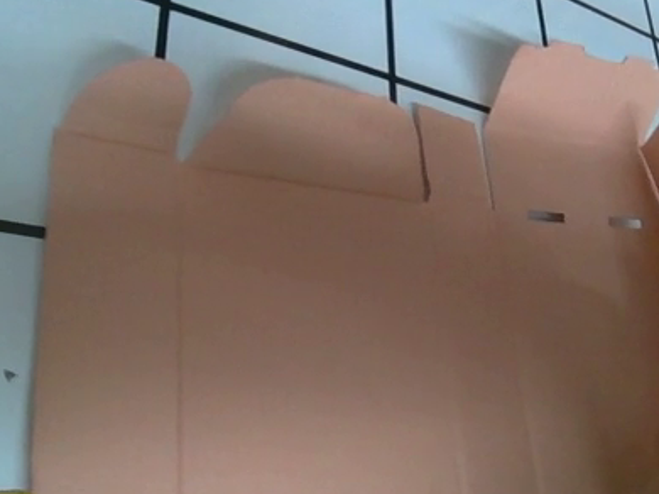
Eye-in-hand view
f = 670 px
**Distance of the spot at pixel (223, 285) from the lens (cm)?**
about 22.8 cm

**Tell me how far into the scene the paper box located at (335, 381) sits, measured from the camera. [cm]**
about 23.3 cm

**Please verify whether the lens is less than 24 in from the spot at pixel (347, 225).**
yes

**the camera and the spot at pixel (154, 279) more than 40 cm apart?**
no

